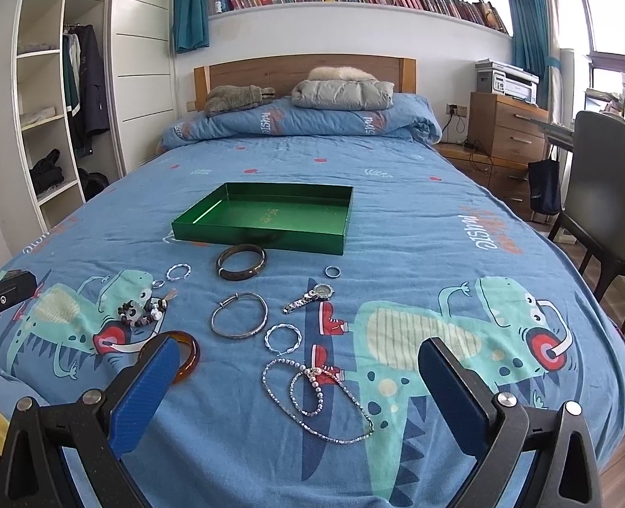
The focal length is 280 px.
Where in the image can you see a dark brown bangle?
(241, 262)

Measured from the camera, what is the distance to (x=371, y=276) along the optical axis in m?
0.379

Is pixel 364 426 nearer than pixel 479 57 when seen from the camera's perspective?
Yes

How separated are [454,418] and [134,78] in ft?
6.727

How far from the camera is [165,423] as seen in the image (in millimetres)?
199

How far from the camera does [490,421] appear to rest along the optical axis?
56mm

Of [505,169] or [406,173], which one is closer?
[406,173]

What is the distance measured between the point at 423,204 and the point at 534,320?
0.376 m

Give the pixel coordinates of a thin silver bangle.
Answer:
(239, 315)

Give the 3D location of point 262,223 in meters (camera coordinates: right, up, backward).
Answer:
(-0.091, 0.055, -0.507)

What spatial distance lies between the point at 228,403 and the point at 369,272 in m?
0.249

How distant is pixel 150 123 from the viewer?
1.546 m

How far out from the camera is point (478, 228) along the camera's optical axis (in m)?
0.501

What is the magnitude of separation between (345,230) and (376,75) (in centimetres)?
168.0

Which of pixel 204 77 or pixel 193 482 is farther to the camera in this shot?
pixel 204 77

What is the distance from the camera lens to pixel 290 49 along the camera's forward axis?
1576 millimetres

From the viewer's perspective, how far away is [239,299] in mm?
345

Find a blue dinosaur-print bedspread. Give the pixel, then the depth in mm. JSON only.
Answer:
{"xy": [430, 227], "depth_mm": 504}

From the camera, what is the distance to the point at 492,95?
131.9 centimetres

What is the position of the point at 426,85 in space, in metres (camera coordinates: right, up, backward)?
(0.824, 1.193, -1.621)

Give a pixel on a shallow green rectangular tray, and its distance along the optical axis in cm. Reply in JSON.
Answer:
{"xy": [263, 218], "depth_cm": 52.3}
